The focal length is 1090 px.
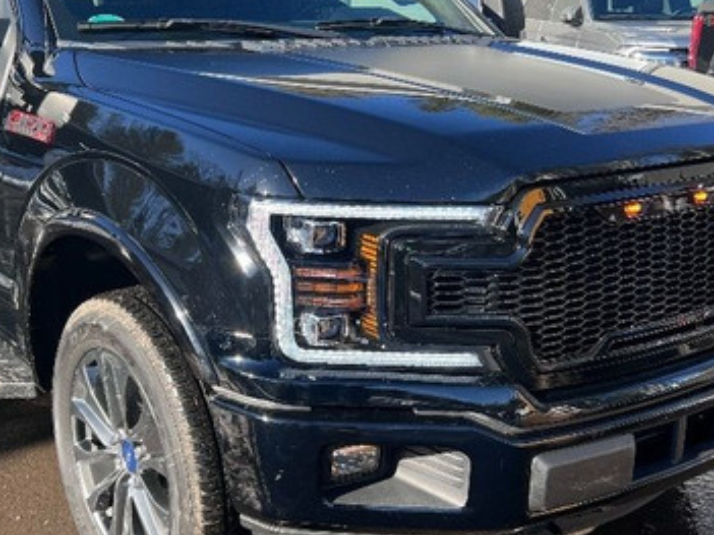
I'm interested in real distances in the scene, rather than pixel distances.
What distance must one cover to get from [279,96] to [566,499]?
1150 mm

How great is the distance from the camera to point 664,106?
282 centimetres

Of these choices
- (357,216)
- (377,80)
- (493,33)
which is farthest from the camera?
(493,33)

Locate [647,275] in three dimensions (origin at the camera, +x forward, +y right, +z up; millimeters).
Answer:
(2581, 685, -19)

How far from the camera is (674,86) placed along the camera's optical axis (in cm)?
310

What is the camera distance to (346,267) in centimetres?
232

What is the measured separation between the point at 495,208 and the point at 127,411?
1.19 m

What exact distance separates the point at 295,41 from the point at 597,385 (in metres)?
1.52

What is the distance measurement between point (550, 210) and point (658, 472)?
72 centimetres

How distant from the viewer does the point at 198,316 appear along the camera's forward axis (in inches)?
97.4

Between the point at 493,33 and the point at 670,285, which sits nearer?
the point at 670,285

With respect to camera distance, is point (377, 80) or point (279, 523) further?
point (377, 80)

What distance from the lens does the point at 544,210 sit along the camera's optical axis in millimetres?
2352

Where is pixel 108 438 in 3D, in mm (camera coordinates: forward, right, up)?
(2969, -680, -468)

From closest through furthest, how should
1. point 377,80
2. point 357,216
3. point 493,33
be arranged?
point 357,216 → point 377,80 → point 493,33

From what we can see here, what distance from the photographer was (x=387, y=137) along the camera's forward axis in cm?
242

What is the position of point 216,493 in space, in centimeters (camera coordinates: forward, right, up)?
(252, -33, -52)

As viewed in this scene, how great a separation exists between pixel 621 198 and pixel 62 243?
1.59 meters

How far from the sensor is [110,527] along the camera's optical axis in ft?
9.98

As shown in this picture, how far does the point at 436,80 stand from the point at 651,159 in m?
0.64

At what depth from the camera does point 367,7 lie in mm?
3923

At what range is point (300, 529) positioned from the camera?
241 cm
